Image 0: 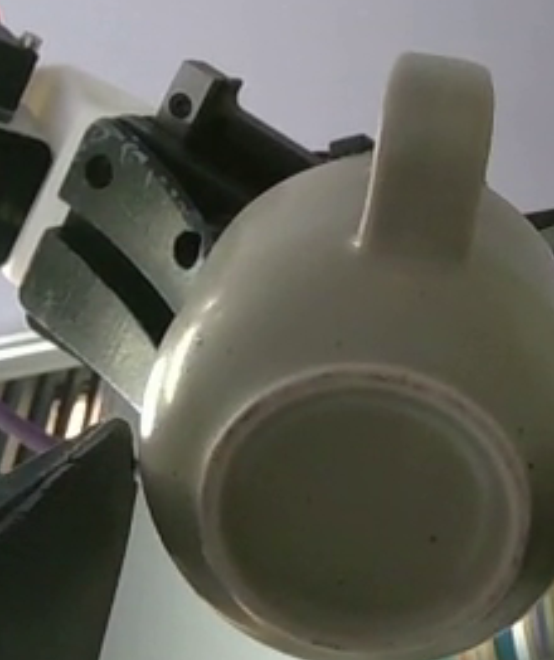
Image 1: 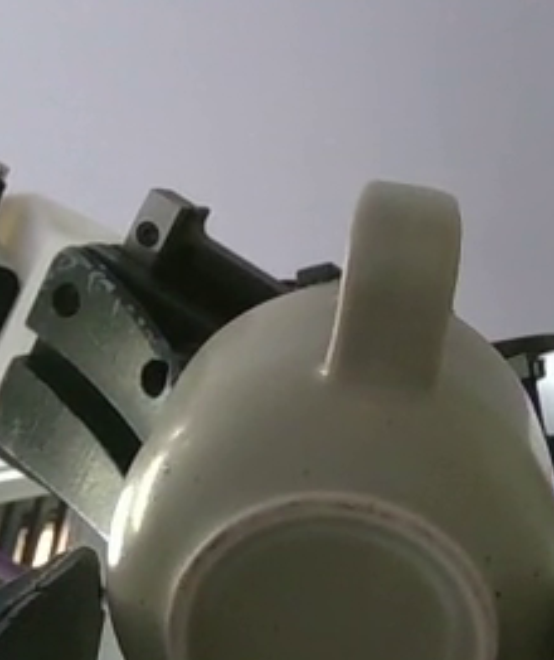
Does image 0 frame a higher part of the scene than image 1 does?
no
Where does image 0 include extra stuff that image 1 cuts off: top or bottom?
bottom
